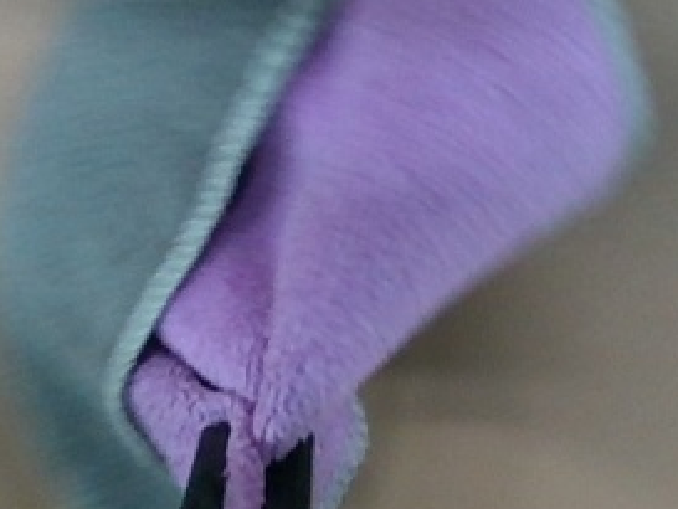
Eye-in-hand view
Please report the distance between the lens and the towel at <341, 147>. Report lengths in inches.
Around 7 in.
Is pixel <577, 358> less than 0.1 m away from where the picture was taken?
No.
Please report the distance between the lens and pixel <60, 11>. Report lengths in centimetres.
Around 22 cm.
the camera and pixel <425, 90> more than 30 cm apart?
No.
